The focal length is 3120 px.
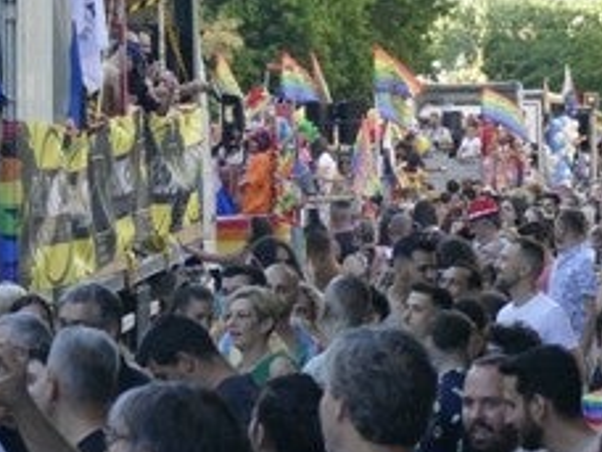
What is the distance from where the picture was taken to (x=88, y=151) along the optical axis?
1761 centimetres

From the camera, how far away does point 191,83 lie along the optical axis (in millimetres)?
22923

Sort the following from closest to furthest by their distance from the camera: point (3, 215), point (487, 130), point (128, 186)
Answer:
point (3, 215), point (128, 186), point (487, 130)

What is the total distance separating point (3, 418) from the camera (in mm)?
9410

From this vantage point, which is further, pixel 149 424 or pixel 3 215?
pixel 3 215

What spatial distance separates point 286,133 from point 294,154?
0.29 metres

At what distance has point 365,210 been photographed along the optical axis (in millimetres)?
36626

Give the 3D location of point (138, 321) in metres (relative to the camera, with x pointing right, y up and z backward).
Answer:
(-1.04, -0.61, -20.07)

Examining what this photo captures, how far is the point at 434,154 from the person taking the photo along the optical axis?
59.3 m

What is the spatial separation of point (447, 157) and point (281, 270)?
47008 millimetres

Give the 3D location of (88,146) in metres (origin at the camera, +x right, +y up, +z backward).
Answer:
(-1.20, 0.45, -17.60)

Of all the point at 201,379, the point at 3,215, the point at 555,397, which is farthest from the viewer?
the point at 3,215

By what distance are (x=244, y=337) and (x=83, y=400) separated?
10.6 ft

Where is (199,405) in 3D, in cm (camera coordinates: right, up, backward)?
(-22, -39, -681)

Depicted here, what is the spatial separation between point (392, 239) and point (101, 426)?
2018cm

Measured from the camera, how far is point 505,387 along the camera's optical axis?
834 centimetres

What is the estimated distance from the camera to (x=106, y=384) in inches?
349

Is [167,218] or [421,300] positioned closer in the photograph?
[421,300]

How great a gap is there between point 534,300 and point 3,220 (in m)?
2.85

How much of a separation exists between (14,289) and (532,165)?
173 feet

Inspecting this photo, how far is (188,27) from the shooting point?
2331cm

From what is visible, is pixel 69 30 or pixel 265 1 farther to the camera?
pixel 265 1

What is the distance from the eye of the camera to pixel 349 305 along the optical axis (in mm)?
12932
